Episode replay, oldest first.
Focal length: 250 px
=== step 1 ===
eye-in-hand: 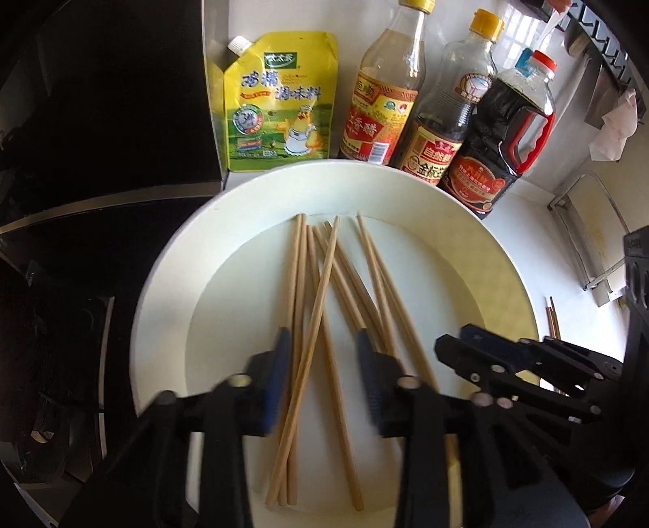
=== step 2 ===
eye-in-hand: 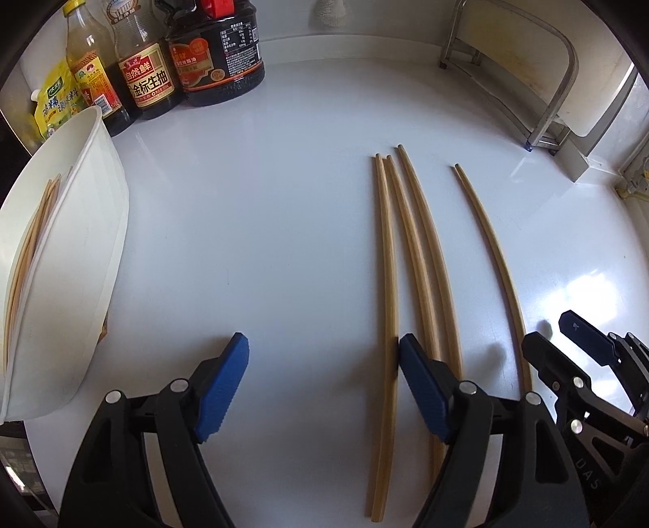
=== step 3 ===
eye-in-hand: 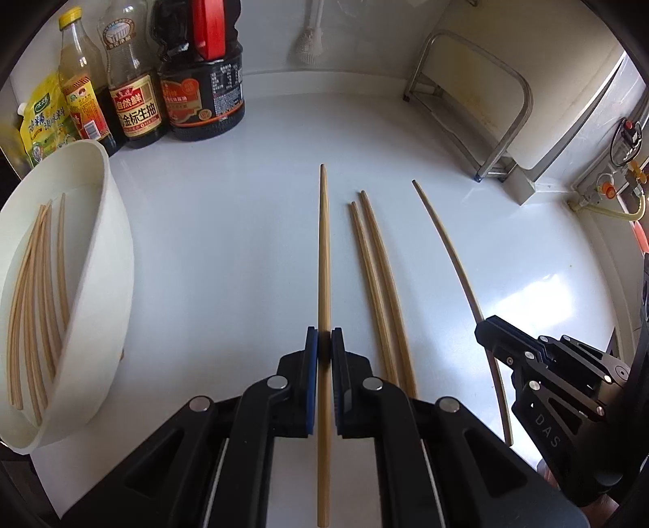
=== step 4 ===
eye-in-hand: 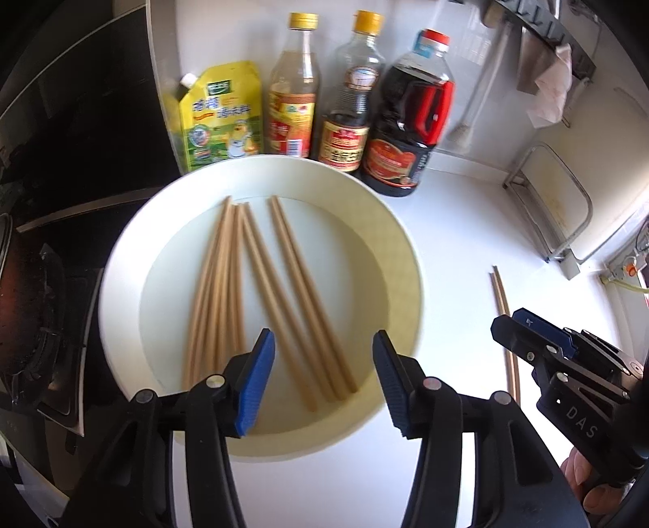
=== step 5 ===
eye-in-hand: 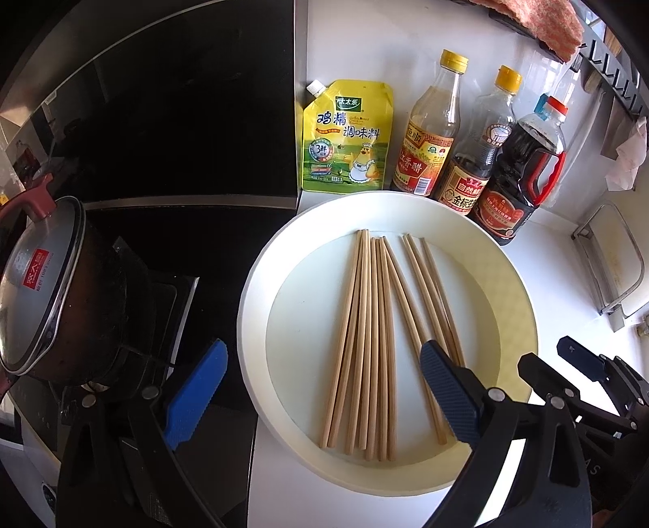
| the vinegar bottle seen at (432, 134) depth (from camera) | 24.1 cm |
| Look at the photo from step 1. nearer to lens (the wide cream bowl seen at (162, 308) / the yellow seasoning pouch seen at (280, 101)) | the wide cream bowl |
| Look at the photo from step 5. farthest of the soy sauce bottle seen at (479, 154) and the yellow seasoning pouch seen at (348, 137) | the yellow seasoning pouch |
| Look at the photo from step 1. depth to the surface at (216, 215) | 15.7 cm |
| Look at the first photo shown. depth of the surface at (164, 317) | 13.1 cm |
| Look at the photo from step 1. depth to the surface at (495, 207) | 32.8 cm |
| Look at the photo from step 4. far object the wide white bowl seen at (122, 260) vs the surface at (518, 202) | the surface at (518, 202) |
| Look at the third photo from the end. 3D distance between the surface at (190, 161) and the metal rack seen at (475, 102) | 36.6 cm |
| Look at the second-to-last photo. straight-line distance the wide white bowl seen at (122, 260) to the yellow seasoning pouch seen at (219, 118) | 24.2 cm |
